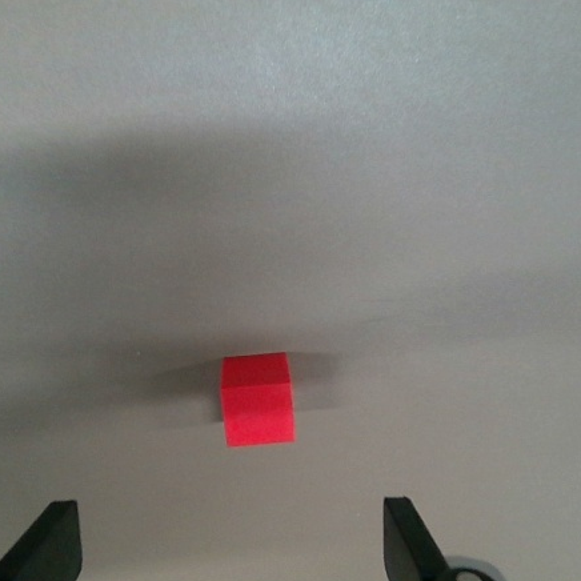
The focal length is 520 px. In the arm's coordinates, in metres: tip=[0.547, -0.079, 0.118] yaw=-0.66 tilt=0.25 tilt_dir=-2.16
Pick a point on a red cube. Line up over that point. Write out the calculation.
Red cube: pixel (259, 399)
Spot straight below the gripper: (239, 348)
Offset right in the image ≈ 0.010 m
Offset up in the image ≈ -0.013 m
Image right, in the arm's axes = (cos(yaw), sin(yaw)) = (cos(-0.66), sin(-0.66)) = (0.790, -0.613)
Image up, in the arm's axes = (-sin(yaw), cos(yaw)) = (0.613, 0.790)
Move = offset right × image right + offset up × image up = 0.010 × (0.790, -0.613) + (-0.013) × (0.613, 0.790) = (0.000, -0.016) m
Target = tip + move = (0.547, -0.079) + (0.000, -0.016) = (0.547, -0.095) m
Length of the move = √(0.000² + (-0.016)²) = 0.016 m
Already lined up (within 0.02 m)? 0.016 < 0.02, so yes
